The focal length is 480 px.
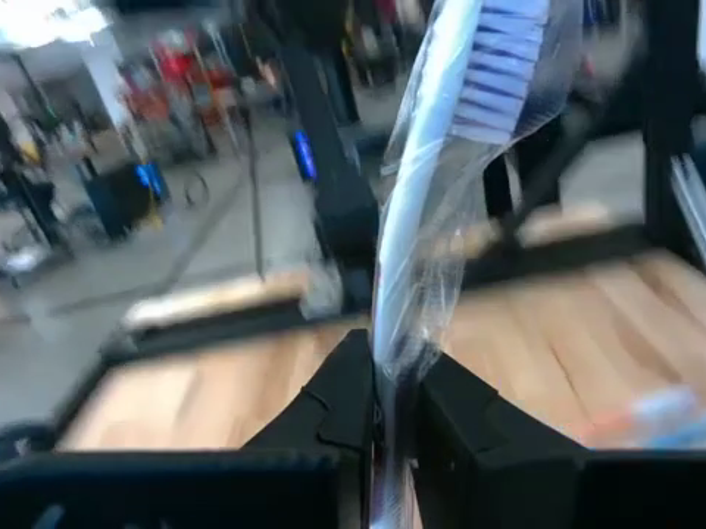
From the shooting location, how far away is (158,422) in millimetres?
519

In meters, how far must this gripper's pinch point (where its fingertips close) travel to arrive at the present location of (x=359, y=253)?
0.467

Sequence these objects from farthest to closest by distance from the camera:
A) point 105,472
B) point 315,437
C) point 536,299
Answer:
point 536,299, point 315,437, point 105,472

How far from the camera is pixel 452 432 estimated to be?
65 millimetres

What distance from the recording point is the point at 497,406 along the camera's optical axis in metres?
0.070

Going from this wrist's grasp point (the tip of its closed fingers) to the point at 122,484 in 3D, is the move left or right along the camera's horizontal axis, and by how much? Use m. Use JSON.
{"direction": "left", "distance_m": 0.025}

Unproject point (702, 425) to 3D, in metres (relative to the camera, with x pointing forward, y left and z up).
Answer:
(0.375, -0.273, -0.126)

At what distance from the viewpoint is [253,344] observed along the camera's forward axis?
615 mm

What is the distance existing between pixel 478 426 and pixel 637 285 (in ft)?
1.904

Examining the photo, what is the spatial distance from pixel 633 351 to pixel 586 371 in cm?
5.2

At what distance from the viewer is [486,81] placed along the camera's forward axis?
0.298 feet

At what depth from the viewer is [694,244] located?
54.5 centimetres

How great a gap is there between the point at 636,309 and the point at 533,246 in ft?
0.547

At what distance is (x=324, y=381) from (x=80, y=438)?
0.563 metres

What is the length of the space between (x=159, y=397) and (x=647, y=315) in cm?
55.3

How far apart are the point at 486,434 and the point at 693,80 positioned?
57.9 cm

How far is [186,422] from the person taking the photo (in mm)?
511

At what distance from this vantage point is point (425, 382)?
0.081 meters

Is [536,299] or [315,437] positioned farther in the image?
[536,299]

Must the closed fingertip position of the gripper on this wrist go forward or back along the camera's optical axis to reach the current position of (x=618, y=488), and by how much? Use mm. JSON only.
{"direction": "back", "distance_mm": 74}

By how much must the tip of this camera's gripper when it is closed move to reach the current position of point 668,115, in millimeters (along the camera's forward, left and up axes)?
(403, -328, 179)

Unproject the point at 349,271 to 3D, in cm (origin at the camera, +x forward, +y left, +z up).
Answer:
(58.6, 0.5, -0.8)

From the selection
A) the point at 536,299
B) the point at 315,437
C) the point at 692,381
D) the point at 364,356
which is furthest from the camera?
the point at 536,299

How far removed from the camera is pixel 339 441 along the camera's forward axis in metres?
0.060

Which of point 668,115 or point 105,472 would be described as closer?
point 105,472

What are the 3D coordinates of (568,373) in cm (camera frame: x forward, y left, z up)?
(45.7, -20.5, -10.5)

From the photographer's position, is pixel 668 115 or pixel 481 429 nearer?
pixel 481 429
